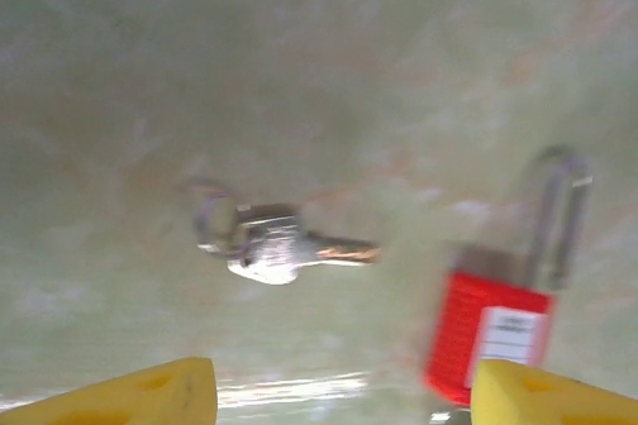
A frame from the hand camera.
> Is the claim 'the padlock is not on the left side of the photo' correct?
Yes
> Would a small pan to the right move the padlock closer to the edge of the picture?
No
